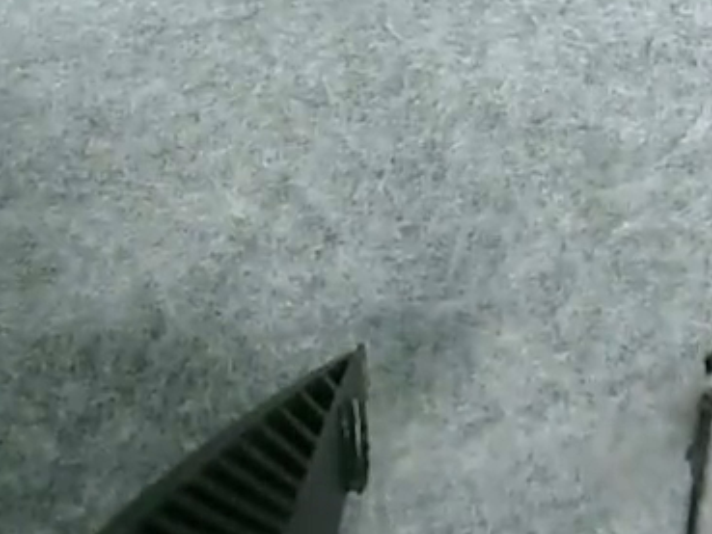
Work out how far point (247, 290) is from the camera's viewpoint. Close to 20.3 cm.
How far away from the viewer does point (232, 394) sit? Somewhere near 19.3 cm.
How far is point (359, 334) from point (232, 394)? Roughly 3.0 cm in a straight line.
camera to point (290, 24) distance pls I'd say 23.8 cm.
